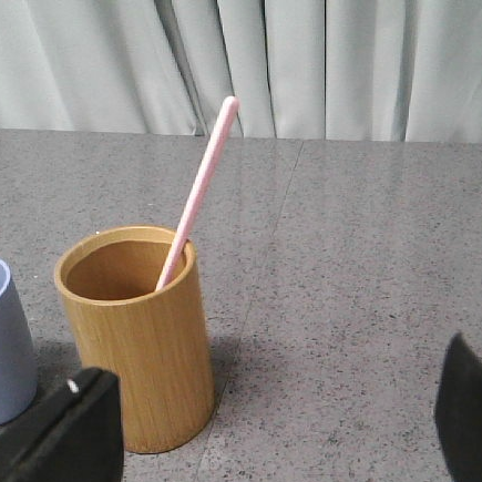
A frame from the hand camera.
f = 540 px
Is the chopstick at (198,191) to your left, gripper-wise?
Yes.
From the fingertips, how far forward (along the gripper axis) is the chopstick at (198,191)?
That'd be 8.5 inches.
